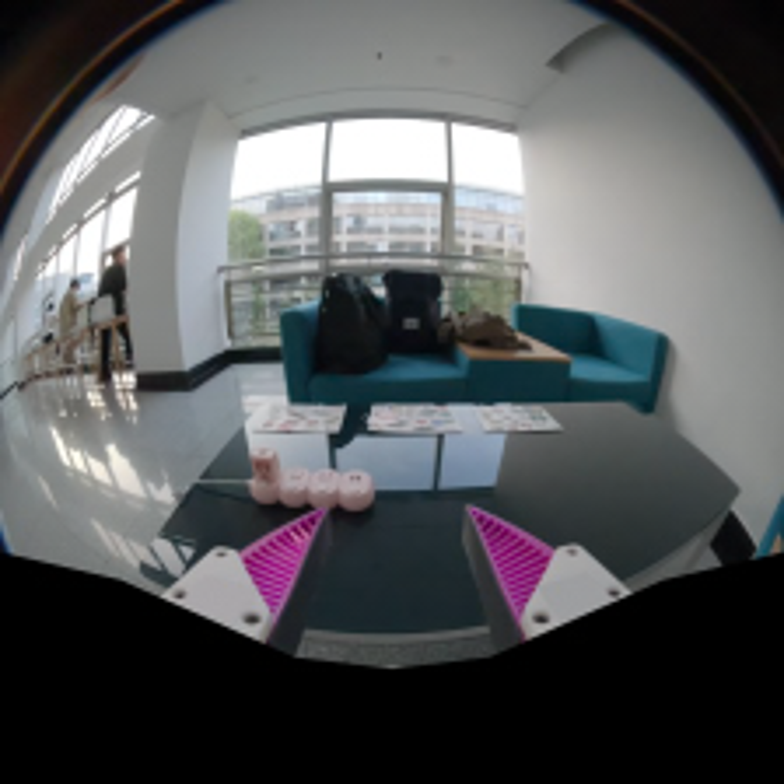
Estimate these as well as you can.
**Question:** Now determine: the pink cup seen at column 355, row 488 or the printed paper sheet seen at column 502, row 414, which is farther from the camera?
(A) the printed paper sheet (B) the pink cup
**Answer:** (A) the printed paper sheet

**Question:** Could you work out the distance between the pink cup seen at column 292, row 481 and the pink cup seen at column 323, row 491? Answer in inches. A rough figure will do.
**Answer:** 2 inches

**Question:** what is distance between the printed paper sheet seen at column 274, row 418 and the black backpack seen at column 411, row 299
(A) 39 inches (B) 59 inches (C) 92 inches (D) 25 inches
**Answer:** (A) 39 inches

